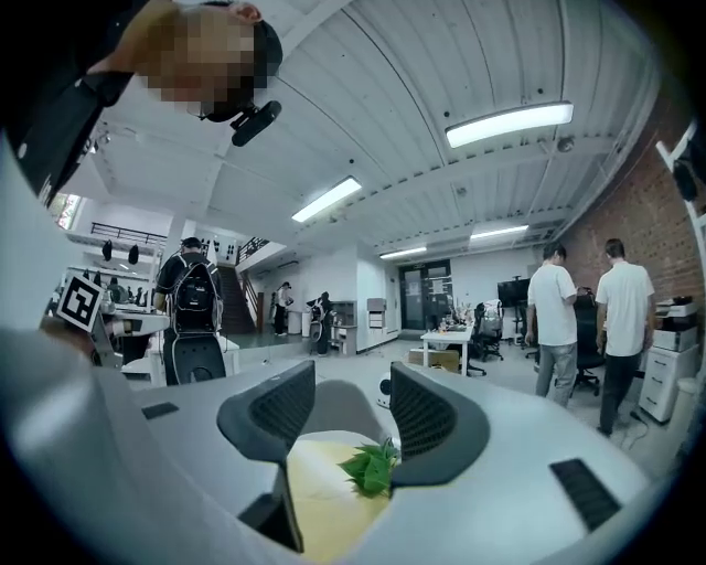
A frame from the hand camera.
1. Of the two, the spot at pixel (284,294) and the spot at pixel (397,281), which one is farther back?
The spot at pixel (397,281).
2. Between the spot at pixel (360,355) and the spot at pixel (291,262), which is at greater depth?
The spot at pixel (291,262).
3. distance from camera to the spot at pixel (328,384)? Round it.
77 cm.
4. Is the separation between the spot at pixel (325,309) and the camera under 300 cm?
No.
